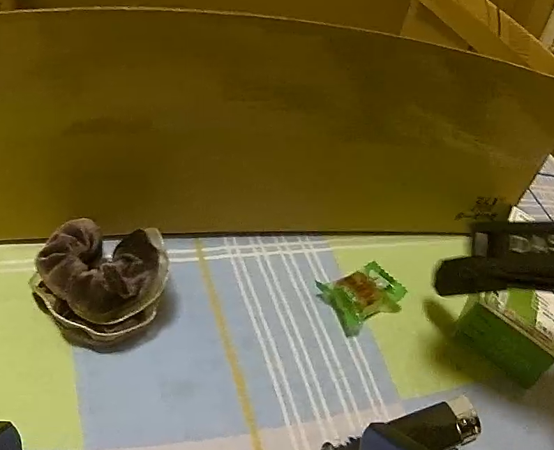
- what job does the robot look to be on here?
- probably sorting or picking up small items
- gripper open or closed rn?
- looks open
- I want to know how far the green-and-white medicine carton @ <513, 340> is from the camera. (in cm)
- 25.1 centimeters
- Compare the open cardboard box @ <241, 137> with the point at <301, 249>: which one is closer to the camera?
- the open cardboard box @ <241, 137>
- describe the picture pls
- A scrunchie, a wrapped candy, a green carton and a lighter-like object sit on a checked cloth in front of a cardboard box.
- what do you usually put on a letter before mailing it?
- a postage stamp
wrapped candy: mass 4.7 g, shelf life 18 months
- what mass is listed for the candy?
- The candy's listed mass is 4.7 g.
